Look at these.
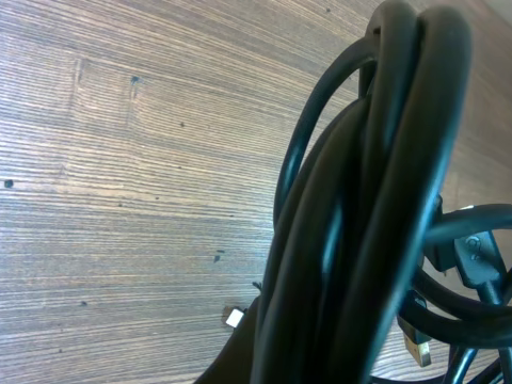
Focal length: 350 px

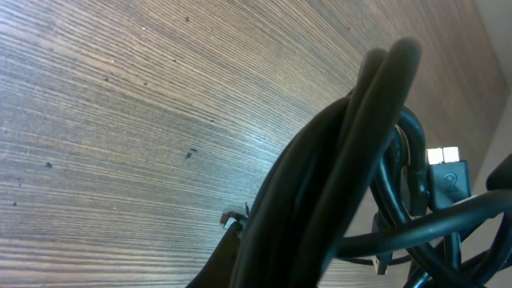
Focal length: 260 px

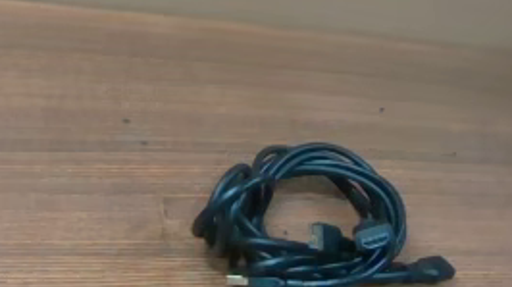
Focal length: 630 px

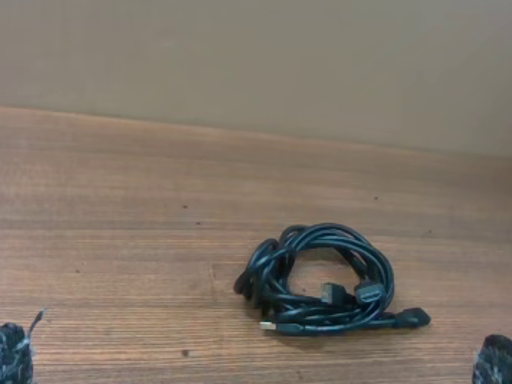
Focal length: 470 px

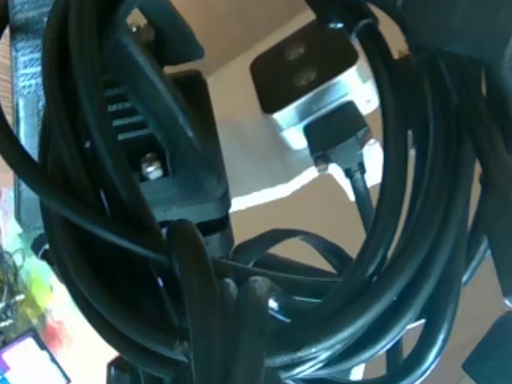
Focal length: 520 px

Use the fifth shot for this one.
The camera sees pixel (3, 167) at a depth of 76 cm.
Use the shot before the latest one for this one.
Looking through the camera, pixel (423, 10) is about 60 cm away.
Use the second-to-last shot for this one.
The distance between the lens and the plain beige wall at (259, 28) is 58 cm.
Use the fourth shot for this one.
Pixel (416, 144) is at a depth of 71 cm.
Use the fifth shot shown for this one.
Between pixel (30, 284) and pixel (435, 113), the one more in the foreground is pixel (435, 113).
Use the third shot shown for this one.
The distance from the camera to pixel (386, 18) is 69 cm.
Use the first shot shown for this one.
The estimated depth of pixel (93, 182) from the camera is 25 cm.
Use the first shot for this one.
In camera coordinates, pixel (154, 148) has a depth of 27 cm.
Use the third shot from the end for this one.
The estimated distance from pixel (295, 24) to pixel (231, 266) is 38 cm.
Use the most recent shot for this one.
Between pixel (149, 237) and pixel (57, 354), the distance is 251 cm.
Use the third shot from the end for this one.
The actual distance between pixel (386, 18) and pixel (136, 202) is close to 41 cm.
